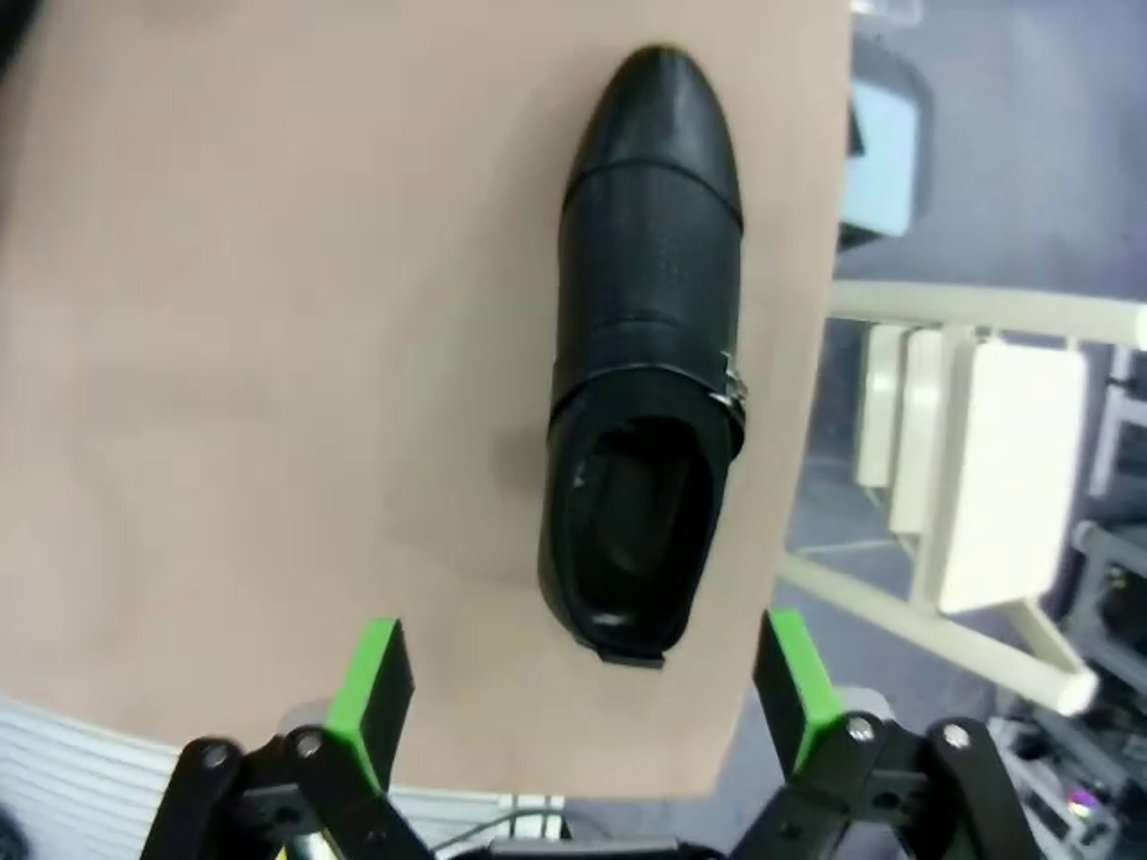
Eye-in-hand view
Measure the width of the shoe at (644, 343) from the image. Use cm.

Somewhere near 7.2 centimeters.

